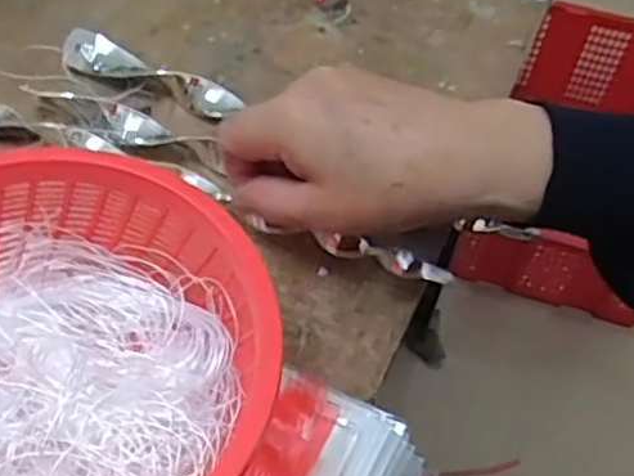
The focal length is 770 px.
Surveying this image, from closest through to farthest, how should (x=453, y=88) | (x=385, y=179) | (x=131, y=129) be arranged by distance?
(x=385, y=179) < (x=131, y=129) < (x=453, y=88)

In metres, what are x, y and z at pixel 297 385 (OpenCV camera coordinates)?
(-0.009, 0.067, 0.347)

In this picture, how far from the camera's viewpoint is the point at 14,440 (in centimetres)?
29.1

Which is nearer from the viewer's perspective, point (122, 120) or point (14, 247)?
point (14, 247)

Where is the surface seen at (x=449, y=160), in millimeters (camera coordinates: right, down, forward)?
(54, -31, 330)

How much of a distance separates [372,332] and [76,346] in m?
0.141

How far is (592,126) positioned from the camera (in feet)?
1.146

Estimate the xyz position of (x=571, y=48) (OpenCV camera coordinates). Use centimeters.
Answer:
(43.9, -32.4, 141.7)

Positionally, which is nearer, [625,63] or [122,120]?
[122,120]

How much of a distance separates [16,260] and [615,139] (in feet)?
0.886

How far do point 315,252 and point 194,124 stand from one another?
4.74 inches

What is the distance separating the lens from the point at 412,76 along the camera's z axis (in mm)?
493

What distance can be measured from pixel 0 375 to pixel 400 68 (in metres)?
0.307

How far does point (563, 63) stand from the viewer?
56.72 inches

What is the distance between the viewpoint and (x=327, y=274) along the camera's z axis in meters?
0.394

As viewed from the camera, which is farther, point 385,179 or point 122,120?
point 122,120

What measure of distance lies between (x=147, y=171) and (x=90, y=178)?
28 mm

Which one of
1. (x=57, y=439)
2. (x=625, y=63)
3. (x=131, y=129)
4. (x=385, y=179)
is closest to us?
(x=57, y=439)

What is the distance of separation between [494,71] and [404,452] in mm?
259

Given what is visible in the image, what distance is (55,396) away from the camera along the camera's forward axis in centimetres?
30.1

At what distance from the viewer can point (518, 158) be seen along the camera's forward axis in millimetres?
334

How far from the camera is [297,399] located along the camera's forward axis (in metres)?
0.342

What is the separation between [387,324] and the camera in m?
0.378
